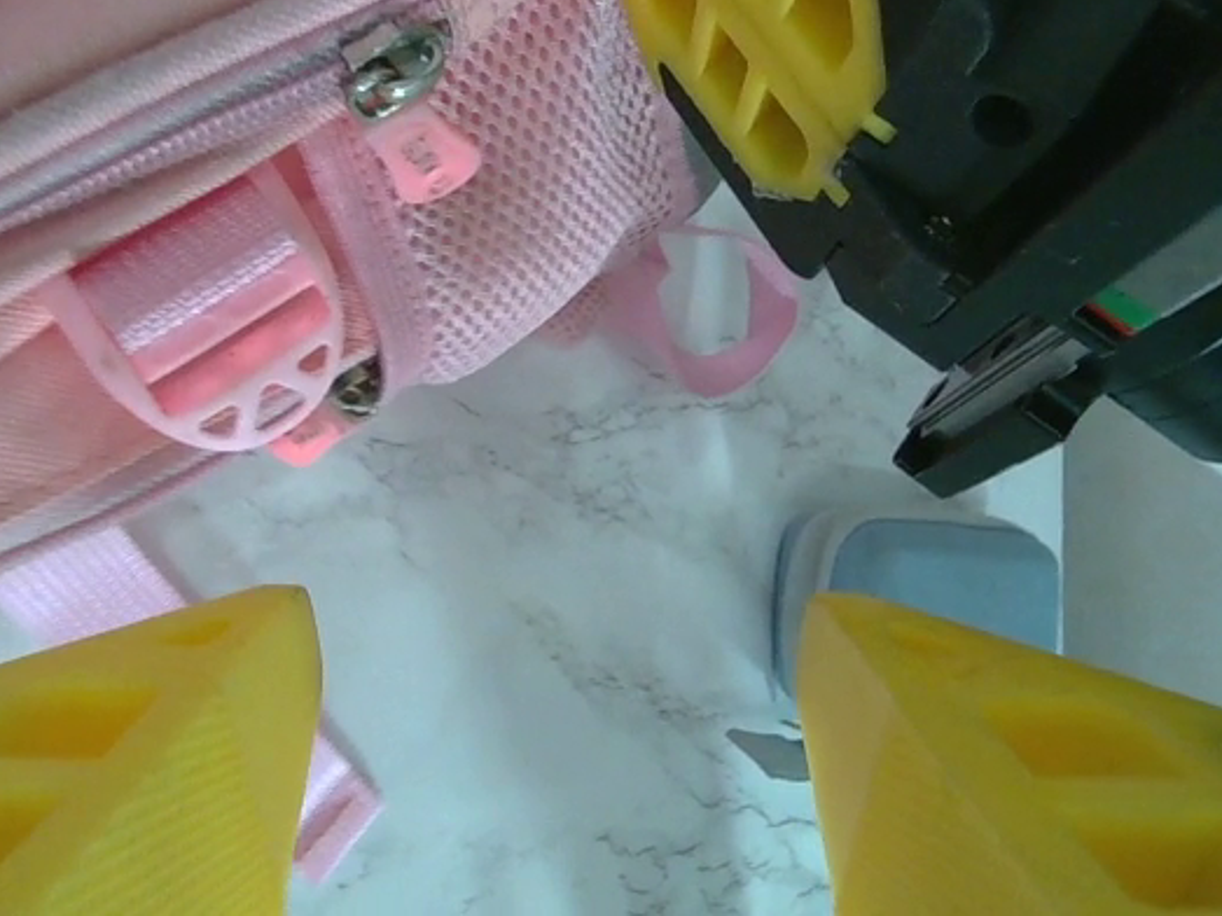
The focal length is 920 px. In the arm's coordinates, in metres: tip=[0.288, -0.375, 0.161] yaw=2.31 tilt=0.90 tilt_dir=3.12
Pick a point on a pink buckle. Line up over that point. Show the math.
Pink buckle: at (216, 379)
Going straight down, the gripper lands at: (138, 523)
Gap right in the image: about -0.020 m (measured parallel to the ground, though from here the point appears right of the landing spot)
Gap up in the image: about 0.028 m
Image right, in the arm's axes = (cos(yaw), sin(yaw)) = (cos(2.31), sin(2.31)) = (-0.674, 0.739)
Image up, in the arm's axes = (-sin(yaw), cos(yaw)) = (-0.739, -0.674)
Move = gap right * image right + gap up * image up = -0.020 * (-0.674, 0.739) + 0.028 * (-0.739, -0.674) = (-0.007, -0.034) m
Target = tip + move = (0.288, -0.375) + (-0.007, -0.034) = (0.281, -0.409) m
Distance to move = sqrt((-0.007)^2 + (-0.034)^2) = 0.035 m
Already lined up (within 0.02 m)? 0.035 >= 0.02, so no
